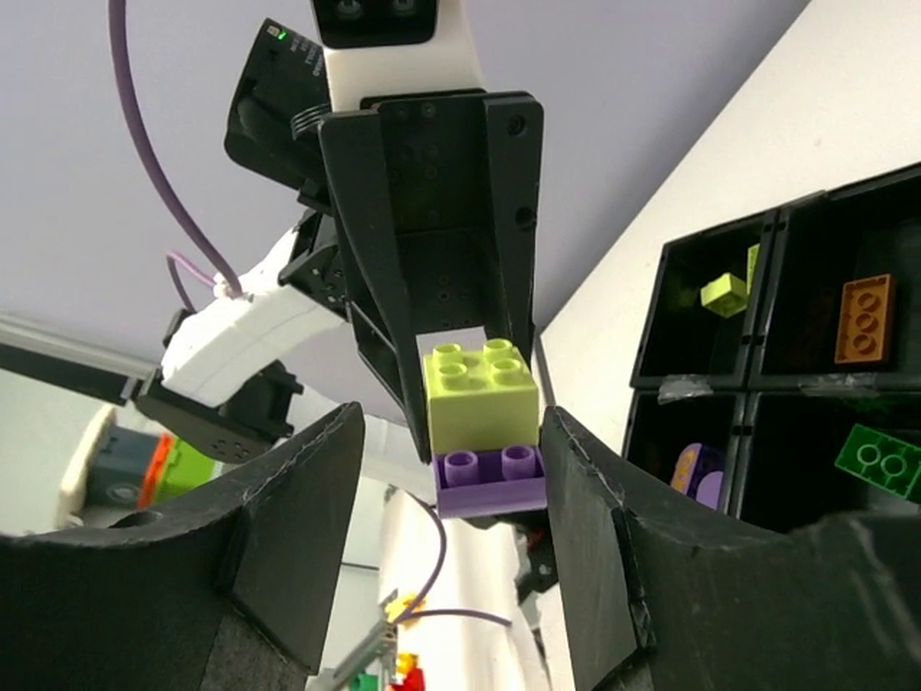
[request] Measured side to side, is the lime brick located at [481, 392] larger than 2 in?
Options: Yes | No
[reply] No
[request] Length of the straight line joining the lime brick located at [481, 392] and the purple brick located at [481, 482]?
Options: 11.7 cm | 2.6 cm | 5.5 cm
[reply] 2.6 cm
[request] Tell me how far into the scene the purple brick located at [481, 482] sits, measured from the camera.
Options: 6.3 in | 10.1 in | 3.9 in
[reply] 6.3 in
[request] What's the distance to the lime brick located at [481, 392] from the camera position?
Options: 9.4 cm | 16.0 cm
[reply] 16.0 cm
